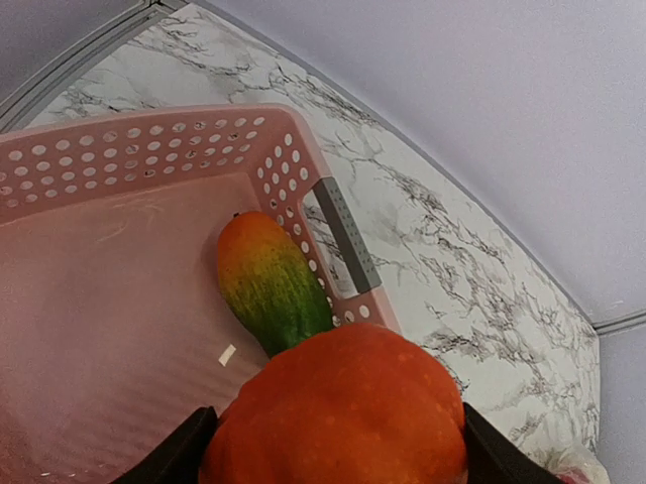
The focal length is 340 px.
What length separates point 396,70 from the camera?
39.9 cm

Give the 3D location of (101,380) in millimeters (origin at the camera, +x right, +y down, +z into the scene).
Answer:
(-146, 85, 175)

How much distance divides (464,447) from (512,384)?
42.0 centimetres

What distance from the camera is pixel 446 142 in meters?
0.468

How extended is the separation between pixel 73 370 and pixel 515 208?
0.618m

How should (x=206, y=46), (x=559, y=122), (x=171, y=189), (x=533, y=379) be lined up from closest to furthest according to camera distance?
(x=171, y=189)
(x=206, y=46)
(x=559, y=122)
(x=533, y=379)

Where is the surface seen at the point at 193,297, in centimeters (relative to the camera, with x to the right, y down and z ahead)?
(-9.7, 3.5, 22.8)

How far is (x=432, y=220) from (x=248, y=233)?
10.72 inches

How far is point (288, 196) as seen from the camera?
0.253 m

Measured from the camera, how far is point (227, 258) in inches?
8.37

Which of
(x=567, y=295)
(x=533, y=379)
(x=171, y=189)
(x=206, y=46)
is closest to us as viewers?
(x=171, y=189)

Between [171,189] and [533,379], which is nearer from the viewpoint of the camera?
[171,189]

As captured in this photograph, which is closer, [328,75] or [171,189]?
[171,189]

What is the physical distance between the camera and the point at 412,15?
332 millimetres

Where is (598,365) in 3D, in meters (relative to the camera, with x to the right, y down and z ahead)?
(0.674, 0.292, 0.636)

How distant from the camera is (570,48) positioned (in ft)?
0.950

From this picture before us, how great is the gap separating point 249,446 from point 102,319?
183mm

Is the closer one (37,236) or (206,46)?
(37,236)

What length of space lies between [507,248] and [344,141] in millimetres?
328

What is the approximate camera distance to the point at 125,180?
211 millimetres

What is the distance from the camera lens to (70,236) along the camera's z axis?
0.191 meters

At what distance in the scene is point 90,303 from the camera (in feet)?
0.613

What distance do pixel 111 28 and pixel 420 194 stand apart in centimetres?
43.5
